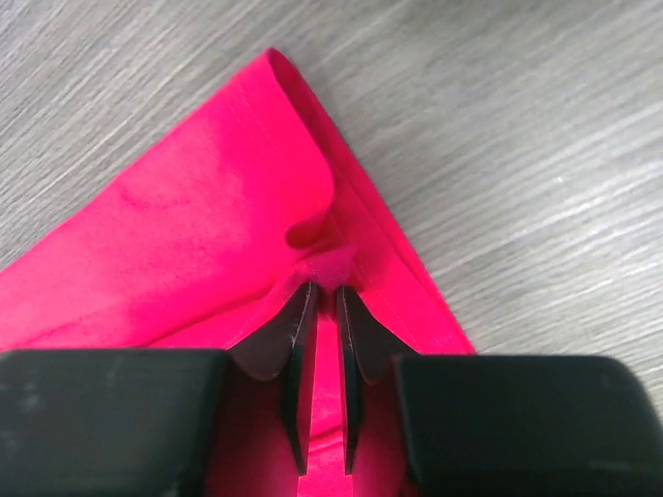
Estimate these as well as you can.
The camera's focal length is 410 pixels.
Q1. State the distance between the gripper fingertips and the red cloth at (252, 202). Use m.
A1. Roughly 0.048 m.

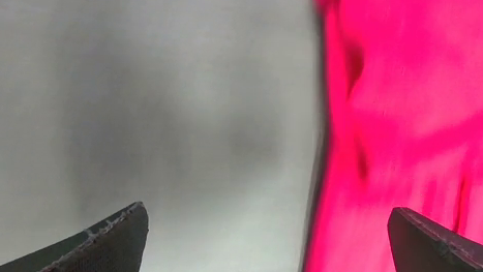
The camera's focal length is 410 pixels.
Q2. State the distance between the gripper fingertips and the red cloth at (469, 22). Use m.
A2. Roughly 0.151 m.

